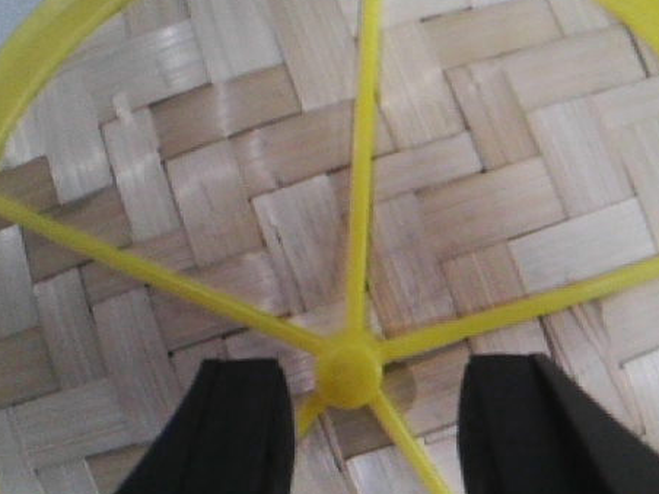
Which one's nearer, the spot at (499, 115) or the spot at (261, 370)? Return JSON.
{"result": "spot at (261, 370)"}
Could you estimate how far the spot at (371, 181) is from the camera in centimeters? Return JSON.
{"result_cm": 15.5}
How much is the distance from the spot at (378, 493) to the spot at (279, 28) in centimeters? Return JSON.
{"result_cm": 10.6}
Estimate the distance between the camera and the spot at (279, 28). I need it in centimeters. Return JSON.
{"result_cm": 16.4}
